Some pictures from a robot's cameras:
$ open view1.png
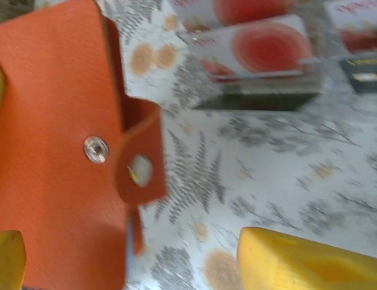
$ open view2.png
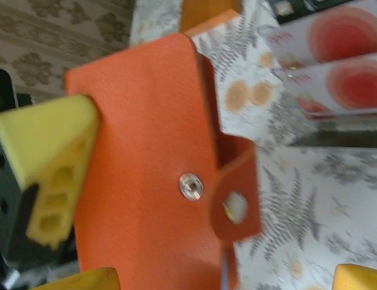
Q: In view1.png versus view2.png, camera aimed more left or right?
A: right
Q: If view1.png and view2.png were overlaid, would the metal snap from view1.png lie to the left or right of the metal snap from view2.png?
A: left
